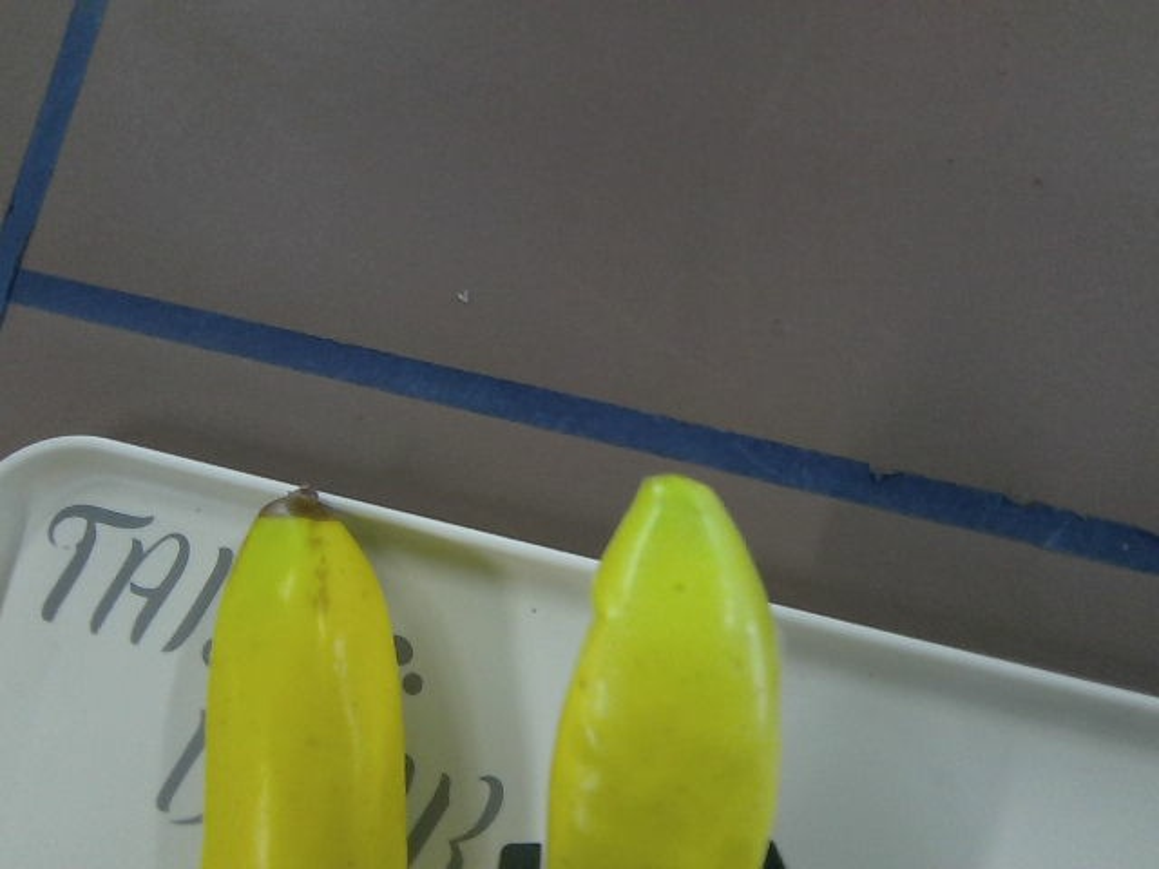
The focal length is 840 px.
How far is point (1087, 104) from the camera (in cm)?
20.5
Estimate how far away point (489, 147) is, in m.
0.219
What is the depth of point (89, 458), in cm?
21.0
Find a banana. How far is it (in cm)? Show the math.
Location: (303, 706)
Edge pixels: (209, 678), (399, 678)
Span in pixels = 399 − 209 = 190 px
True span ≈ 3.9 cm
Depth = focal length × true span ÷ span in pixels = 840 × 3.9 ÷ 190 = 17.2 cm
